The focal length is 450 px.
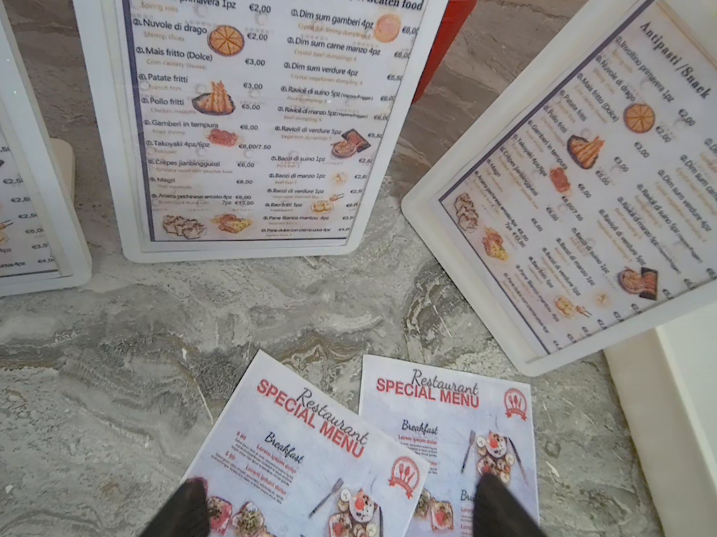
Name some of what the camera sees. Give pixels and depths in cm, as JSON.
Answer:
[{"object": "white paper dim-sum menu sheet", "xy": [681, 143], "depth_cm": 23.7}, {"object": "slanted white plastic holder", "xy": [477, 273], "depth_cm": 35.2}]

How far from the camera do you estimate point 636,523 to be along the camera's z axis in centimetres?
35.4

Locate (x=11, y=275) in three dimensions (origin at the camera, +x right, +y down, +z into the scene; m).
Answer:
(-0.207, 0.004, 0.260)

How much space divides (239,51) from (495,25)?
0.39 metres

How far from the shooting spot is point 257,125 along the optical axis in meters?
0.24

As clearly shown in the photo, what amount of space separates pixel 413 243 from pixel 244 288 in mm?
141

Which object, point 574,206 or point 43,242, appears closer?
point 43,242

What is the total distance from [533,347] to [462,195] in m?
0.12

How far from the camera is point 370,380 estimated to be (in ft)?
1.07

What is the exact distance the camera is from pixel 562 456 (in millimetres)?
353

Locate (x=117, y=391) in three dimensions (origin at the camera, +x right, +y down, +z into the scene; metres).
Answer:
(-0.149, 0.071, 0.276)

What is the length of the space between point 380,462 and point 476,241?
0.527 ft

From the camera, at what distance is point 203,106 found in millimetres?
223

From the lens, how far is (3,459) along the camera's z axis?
24.9cm

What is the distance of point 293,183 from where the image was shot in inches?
11.03

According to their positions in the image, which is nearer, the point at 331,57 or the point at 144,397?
the point at 331,57

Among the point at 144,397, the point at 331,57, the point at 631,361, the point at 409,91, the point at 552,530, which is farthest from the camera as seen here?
the point at 631,361

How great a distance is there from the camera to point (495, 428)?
34.4 cm
